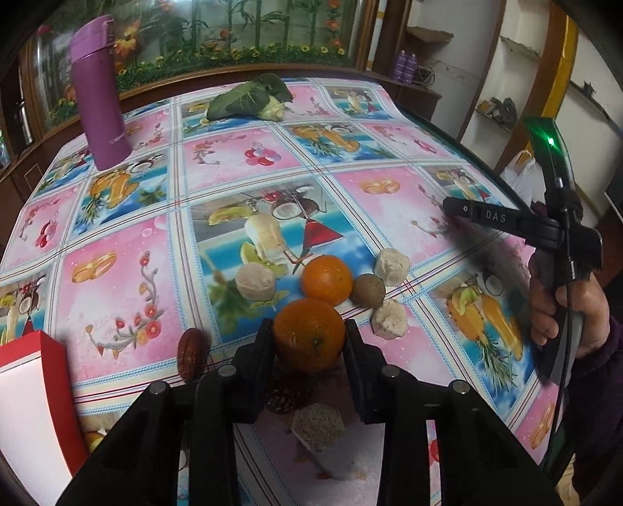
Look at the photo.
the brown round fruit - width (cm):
2.0
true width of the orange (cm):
3.1
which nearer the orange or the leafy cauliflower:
orange
